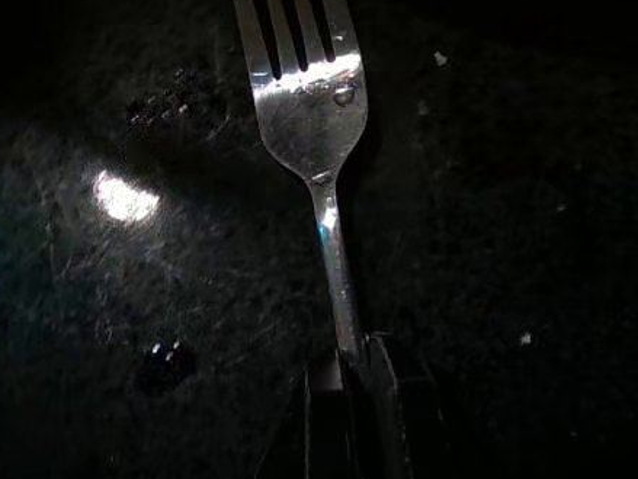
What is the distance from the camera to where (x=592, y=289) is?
0.361 feet

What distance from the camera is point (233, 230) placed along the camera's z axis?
4.90 inches

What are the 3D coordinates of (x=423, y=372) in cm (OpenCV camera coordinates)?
(1.6, 2.0, 8.7)

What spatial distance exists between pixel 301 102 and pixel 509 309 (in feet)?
0.182

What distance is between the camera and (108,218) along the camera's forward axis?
127 mm

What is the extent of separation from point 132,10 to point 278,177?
0.178ft

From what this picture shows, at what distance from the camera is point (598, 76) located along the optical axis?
0.382 ft

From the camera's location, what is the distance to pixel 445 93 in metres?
0.120

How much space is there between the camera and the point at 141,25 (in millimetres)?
135

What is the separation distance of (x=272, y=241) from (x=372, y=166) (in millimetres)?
26

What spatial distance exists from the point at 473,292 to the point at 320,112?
0.147 ft

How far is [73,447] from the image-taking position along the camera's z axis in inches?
4.72

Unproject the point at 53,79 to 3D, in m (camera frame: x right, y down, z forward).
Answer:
(-0.060, -0.037, 0.136)

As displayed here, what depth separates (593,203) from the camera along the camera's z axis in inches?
4.44

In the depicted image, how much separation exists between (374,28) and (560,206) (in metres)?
0.050

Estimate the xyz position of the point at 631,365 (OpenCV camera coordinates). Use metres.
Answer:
(0.058, 0.023, 0.108)

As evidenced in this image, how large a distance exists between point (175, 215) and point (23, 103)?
46mm

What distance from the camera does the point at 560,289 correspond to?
0.363ft
